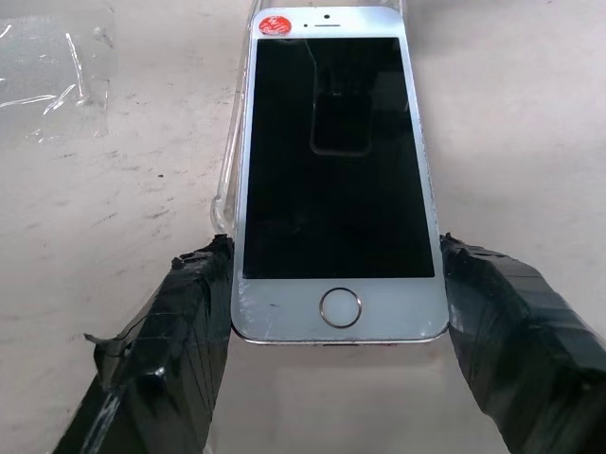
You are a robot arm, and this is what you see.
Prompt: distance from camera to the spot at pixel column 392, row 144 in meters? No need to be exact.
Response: Around 0.11 m

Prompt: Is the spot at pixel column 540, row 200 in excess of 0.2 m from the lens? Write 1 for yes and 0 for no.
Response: 0

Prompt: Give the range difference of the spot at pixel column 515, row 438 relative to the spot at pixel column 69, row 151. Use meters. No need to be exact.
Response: Around -0.06 m

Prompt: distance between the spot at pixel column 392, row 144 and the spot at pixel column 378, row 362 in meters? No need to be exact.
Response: Around 0.06 m

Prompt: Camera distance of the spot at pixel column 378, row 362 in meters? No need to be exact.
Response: Around 0.10 m

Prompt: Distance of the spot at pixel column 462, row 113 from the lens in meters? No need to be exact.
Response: Around 0.13 m

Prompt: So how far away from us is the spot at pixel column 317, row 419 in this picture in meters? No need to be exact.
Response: Around 0.10 m

